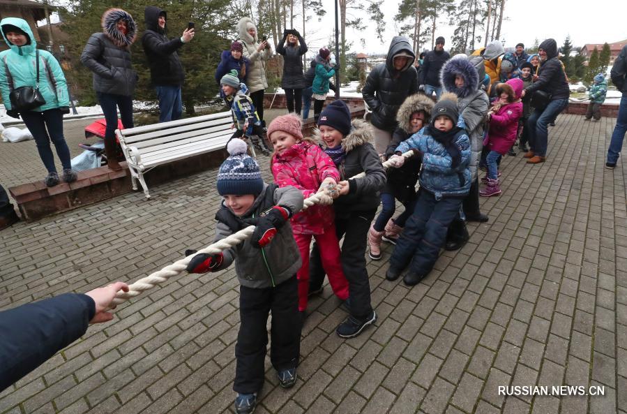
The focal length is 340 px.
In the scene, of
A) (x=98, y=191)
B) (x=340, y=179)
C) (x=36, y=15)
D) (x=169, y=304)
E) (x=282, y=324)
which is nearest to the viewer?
(x=282, y=324)

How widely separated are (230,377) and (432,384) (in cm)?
136

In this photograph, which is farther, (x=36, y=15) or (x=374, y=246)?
(x=36, y=15)

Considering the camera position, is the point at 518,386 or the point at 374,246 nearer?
the point at 518,386

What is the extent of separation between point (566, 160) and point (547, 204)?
109 inches

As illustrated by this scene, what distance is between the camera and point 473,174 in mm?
4066

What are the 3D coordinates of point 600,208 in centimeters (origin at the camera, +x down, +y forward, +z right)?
(2, 478, 401)

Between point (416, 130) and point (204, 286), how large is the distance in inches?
104

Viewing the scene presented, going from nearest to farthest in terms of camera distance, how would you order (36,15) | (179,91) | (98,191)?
1. (98,191)
2. (179,91)
3. (36,15)

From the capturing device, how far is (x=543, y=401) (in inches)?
83.6

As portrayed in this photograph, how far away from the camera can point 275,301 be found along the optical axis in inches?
86.2

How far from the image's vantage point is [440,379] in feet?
7.51

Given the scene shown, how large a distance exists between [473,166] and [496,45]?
156 inches

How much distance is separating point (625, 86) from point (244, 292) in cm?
723

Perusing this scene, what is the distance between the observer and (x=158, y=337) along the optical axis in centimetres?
272

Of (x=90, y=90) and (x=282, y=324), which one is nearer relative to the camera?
(x=282, y=324)

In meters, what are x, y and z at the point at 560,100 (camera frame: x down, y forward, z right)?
(-2.02, 6.52, 4.70)

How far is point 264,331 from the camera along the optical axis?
2.20 meters

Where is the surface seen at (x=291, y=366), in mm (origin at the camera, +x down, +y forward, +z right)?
(1075, 2312, -151)

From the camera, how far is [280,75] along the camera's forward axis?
18953 millimetres

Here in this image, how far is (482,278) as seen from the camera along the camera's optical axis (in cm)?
335

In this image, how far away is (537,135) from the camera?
269 inches

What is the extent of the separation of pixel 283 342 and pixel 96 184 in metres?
4.47
